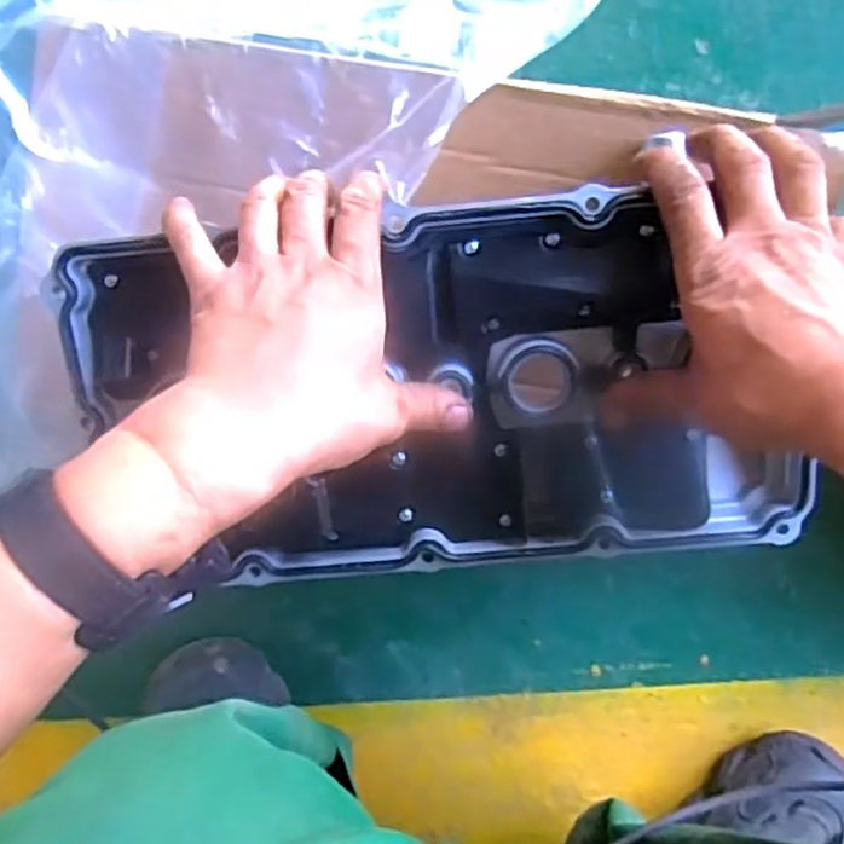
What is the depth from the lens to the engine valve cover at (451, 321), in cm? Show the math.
Opposite edges: (54, 263), (814, 502)
Actual span across the view ~ 40.3 cm
Apparent span = sqrt((814 - 54)**2 + (502 - 263)**2) = 797 px
Focal length ~ 800 px
Distance = focal length * actual span / apparent span = 800 * 40.3 / 797 = 40.5 cm
